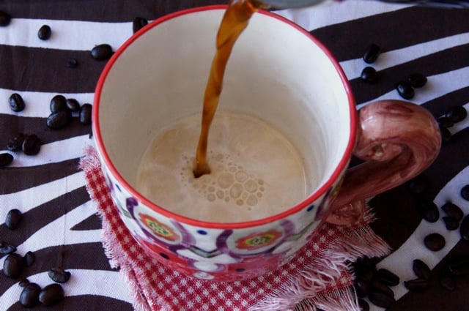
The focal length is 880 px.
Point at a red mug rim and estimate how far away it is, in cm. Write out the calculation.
Pixel: (212, 224)
Opposite edges: (94, 114), (353, 145)
Span in pixels = sqrt((353 - 94)^2 + (145 - 114)^2) = 261 px
Actual span ≈ 9.6 cm
Distance = focal length * actual span / span in pixels = 880 * 9.6 / 261 = 32.4 cm
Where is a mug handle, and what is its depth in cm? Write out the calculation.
Pixel: (385, 154)
Opposite edges: (333, 222), (421, 107)
Span in pixels = sqrt((421 - 333)^2 + (222 - 107)^2) = 145 px
Actual span ≈ 5.4 cm
Distance = focal length * actual span / span in pixels = 880 * 5.4 / 145 = 32.8 cm
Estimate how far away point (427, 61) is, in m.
0.458
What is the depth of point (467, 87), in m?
0.451
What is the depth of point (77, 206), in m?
0.418
